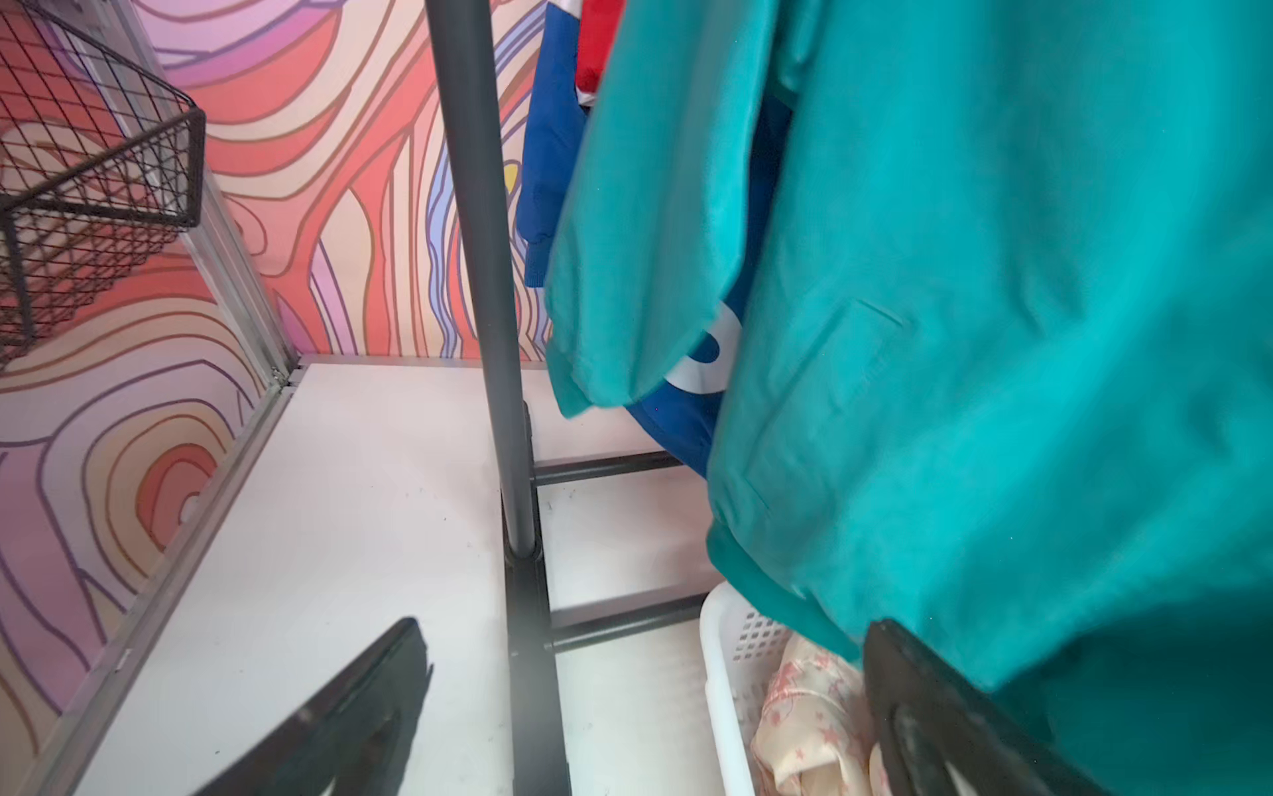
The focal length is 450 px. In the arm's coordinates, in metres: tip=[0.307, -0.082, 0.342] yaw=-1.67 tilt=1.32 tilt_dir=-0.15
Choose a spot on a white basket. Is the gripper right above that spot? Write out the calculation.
White basket: pixel (744, 639)
Where the gripper would land: below the image
Offset right in the image ≈ 0.140 m
Offset up in the image ≈ 0.110 m
Image right, in the arm's axes = (cos(yaw), sin(yaw)) = (cos(-1.67), sin(-1.67)) = (-0.099, -0.995)
Image up, in the arm's axes = (-sin(yaw), cos(yaw)) = (0.995, -0.099)
Move = offset right × image right + offset up × image up = 0.140 × (-0.099, -0.995) + 0.110 × (0.995, -0.099) = (0.096, -0.150) m
New position = tip + move = (0.307, -0.082) + (0.096, -0.150) = (0.403, -0.232) m
Length of the move = √(0.096² + (-0.150)²) = 0.178 m
Lined up (within 0.02 m)? 0.178 ≥ 0.02, so no
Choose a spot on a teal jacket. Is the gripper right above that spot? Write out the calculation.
Teal jacket: pixel (992, 465)
Where the gripper would land: below the image
Offset right in the image ≈ 0.129 m
Offset up in the image ≈ 0.064 m
Image right, in the arm's axes = (cos(yaw), sin(yaw)) = (cos(-1.67), sin(-1.67)) = (-0.099, -0.995)
Image up, in the arm's axes = (-sin(yaw), cos(yaw)) = (0.995, -0.099)
Move = offset right × image right + offset up × image up = 0.129 × (-0.099, -0.995) + 0.064 × (0.995, -0.099) = (0.051, -0.135) m
New position = tip + move = (0.307, -0.082) + (0.051, -0.135) = (0.358, -0.217) m
Length of the move = √(0.051² + (-0.135)²) = 0.144 m
Lined up (within 0.02 m)? 0.144 ≥ 0.02, so no
